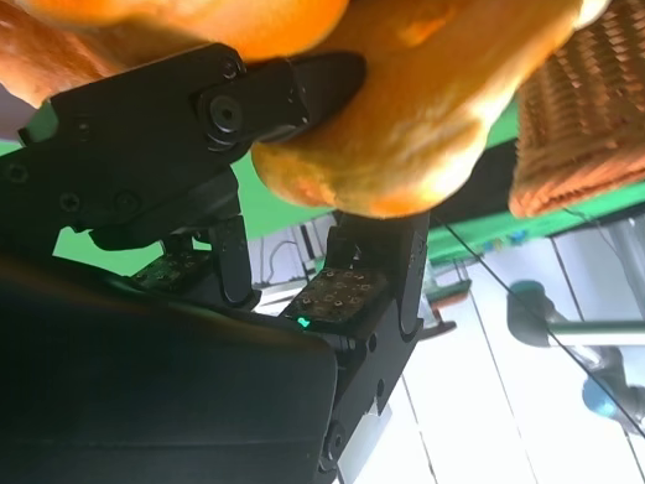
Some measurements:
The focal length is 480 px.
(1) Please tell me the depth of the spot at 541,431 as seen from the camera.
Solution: Estimated at 182.7 centimetres.
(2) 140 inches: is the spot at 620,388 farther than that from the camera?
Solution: no
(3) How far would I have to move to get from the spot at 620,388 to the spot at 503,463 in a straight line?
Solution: 58.6 centimetres
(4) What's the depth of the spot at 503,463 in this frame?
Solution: Roughly 188.1 centimetres from the viewpoint.
